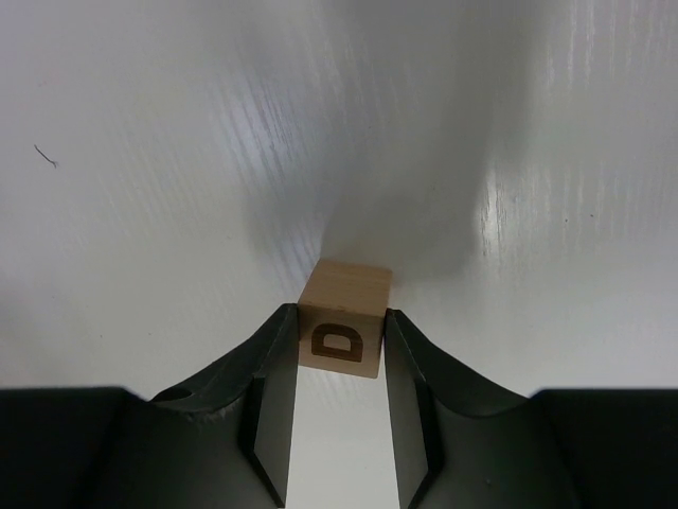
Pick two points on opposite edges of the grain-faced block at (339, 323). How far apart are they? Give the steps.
Actual size ≈ 3.9 cm
Endpoints: (333, 370), (348, 264)
Apparent size = √((348 - 333)² + (370 - 264)²) = 107 px
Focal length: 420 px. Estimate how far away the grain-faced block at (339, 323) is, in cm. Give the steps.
Depth = focal length · actual size / apparent size = 420 · 3.9 / 107 = 15.3 cm
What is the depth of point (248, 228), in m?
0.160
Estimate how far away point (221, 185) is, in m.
0.153
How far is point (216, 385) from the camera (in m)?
0.080
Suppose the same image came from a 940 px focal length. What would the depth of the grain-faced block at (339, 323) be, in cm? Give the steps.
Depth = focal length · actual size / apparent size = 940 · 3.9 / 107 = 34.3 cm
